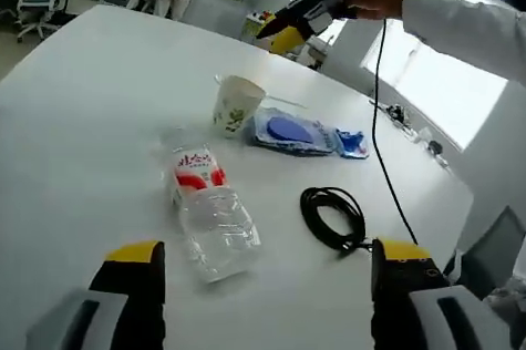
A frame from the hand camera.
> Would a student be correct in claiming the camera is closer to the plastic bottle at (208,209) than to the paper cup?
yes
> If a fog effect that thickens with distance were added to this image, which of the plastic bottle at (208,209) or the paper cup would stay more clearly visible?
the plastic bottle
